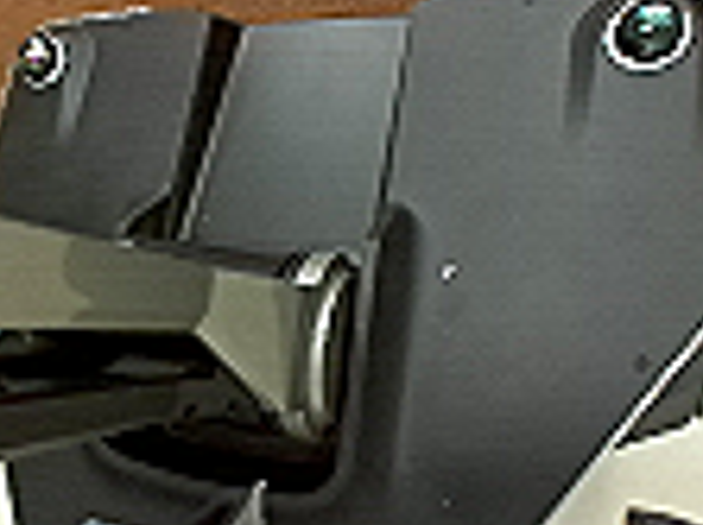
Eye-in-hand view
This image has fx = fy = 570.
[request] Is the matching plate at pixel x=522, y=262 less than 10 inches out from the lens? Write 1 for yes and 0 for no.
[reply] 0
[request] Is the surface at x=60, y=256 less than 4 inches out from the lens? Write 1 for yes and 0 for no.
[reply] 0
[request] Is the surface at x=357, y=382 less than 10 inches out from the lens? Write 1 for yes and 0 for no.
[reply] 0
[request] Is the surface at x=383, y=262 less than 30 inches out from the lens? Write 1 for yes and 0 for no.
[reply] 1
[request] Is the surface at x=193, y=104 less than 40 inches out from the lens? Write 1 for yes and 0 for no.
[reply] 1
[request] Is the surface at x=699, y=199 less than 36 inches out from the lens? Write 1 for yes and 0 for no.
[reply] 1
